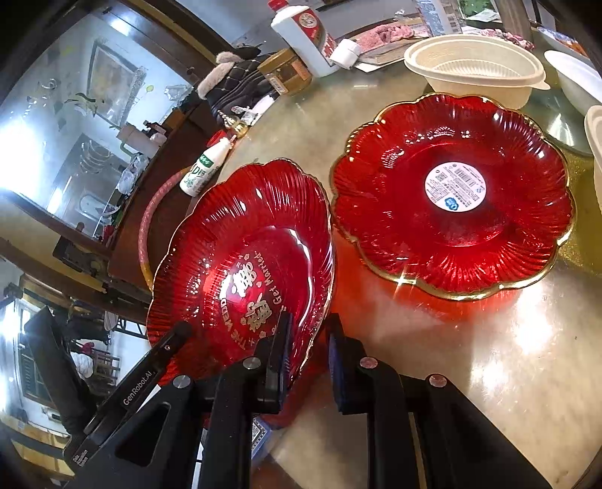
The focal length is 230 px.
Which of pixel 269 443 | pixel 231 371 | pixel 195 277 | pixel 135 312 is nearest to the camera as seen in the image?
pixel 231 371

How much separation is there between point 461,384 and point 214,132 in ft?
4.80

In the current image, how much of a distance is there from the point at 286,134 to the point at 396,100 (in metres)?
0.18

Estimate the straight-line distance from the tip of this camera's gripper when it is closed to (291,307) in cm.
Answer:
3.1

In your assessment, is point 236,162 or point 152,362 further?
point 236,162

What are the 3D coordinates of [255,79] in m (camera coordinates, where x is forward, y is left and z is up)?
(0.443, 0.131, 0.453)

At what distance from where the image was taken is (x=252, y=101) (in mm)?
478

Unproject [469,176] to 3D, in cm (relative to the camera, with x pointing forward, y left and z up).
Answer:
(12.1, -10.9, 5.6)

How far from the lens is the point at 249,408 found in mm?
61

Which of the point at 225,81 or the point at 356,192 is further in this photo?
the point at 225,81

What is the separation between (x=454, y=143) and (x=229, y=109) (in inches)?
20.33

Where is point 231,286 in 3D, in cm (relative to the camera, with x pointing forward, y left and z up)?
(20.3, 6.9, -2.5)

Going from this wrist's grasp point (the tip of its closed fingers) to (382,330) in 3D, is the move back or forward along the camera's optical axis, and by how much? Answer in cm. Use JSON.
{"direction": "forward", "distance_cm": 2.4}

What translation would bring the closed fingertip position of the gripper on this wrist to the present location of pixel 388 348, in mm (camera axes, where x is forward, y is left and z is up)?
(17, -55, -25)

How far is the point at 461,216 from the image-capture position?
0.12 metres

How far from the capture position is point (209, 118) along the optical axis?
1088mm

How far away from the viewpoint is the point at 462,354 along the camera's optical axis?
11.6 centimetres

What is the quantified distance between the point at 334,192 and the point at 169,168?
117.5 centimetres

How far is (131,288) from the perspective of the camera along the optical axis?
896 millimetres

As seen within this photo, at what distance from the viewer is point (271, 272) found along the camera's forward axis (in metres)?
0.18

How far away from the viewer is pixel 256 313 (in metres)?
0.18

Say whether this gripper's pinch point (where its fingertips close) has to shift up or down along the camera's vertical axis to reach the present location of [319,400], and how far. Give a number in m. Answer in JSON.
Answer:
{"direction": "down", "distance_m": 0.073}

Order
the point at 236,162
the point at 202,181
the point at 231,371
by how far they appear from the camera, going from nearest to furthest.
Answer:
the point at 231,371, the point at 236,162, the point at 202,181

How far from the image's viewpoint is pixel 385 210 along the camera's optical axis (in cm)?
14.3

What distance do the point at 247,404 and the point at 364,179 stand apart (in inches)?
5.83
